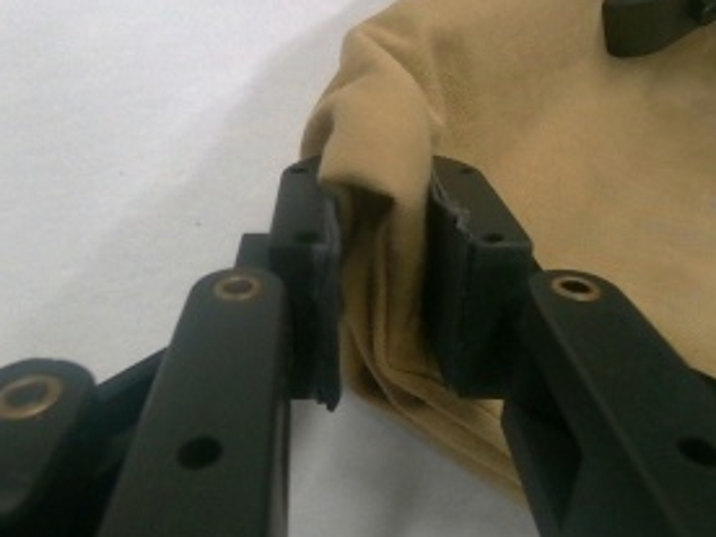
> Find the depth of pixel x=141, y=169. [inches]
4.4 inches.
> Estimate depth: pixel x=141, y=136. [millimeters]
115 millimeters.
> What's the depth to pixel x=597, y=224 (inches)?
5.3 inches.
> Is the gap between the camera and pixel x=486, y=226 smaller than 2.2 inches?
No.
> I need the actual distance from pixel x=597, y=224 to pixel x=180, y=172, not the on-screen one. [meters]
0.097 meters.
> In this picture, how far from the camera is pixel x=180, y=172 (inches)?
4.5 inches.
